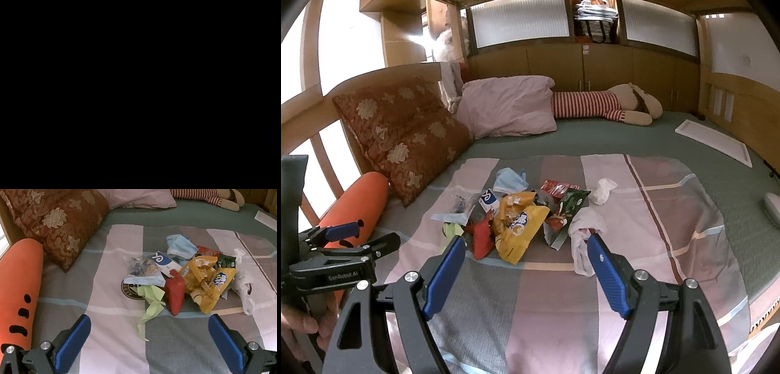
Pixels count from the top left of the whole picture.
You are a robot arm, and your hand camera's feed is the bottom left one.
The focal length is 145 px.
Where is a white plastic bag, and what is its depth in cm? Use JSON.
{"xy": [244, 288], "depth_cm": 29.2}
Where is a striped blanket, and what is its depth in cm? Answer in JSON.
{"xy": [117, 349], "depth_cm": 23.8}
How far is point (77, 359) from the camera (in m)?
0.214
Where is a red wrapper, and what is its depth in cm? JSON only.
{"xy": [175, 292], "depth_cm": 29.1}
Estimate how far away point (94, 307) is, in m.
0.300
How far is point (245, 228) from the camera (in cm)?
65.1
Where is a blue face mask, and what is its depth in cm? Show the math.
Location: (180, 244)
Opposite edges: (166, 241), (196, 252)
Size in the image = √((196 − 166)² + (252 − 241)²) = 32 px
Real size ≈ 8.5 cm
Distance from the camera = focal length × real size ÷ size in the image = 145 × 8.5 ÷ 32 = 38.5 cm
